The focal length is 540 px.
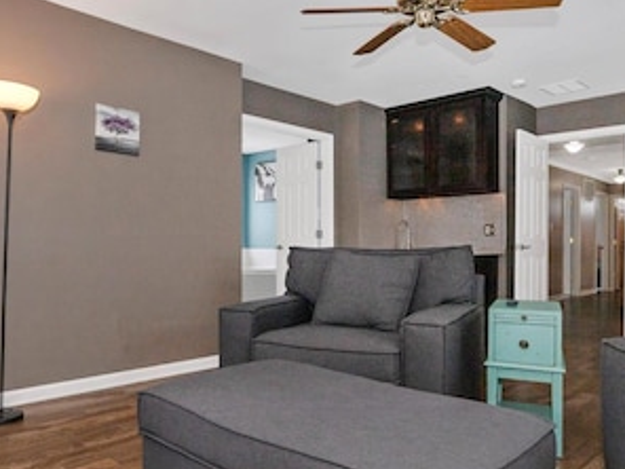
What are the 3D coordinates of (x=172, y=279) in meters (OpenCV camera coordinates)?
(-1.00, 0.32, 3.87)

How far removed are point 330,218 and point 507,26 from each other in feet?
8.26

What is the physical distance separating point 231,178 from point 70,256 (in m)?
1.35

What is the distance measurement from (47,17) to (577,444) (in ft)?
12.2

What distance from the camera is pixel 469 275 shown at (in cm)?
299

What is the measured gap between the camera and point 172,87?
3.88 metres

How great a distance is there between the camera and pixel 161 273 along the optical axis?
150 inches

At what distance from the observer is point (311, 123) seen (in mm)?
5347

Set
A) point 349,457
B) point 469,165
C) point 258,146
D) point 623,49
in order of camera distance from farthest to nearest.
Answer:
point 258,146 → point 469,165 → point 623,49 → point 349,457

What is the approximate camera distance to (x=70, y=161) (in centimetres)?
337

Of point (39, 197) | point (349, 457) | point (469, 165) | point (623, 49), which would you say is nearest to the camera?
point (349, 457)

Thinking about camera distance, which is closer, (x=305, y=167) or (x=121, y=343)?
(x=121, y=343)

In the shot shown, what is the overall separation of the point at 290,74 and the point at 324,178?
3.99 ft

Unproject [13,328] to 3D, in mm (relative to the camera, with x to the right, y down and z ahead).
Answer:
(-1707, 535, 3113)

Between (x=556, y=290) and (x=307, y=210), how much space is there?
528cm

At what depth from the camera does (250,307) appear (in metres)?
3.02

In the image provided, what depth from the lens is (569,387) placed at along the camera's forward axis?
3.42 metres

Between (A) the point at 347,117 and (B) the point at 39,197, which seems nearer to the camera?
(B) the point at 39,197

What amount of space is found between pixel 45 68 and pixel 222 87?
1.31 meters

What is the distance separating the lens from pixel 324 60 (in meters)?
4.26

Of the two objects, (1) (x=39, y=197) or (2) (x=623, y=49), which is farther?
(2) (x=623, y=49)

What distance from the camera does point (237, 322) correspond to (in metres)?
2.98

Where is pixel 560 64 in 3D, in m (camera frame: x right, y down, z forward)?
(2.01, -1.38, 4.38)
